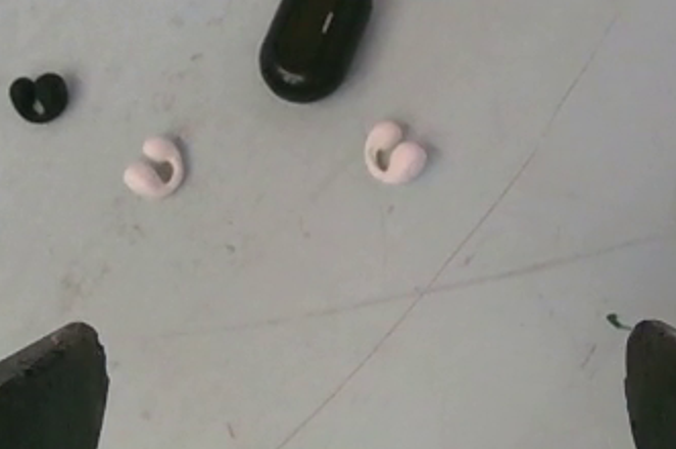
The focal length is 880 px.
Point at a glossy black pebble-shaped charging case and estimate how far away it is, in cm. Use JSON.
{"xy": [311, 41], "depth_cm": 37.0}
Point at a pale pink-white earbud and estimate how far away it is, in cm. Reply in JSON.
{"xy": [397, 158], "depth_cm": 36.4}
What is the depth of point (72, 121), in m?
0.40
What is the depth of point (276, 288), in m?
0.37
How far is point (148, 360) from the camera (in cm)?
36.5
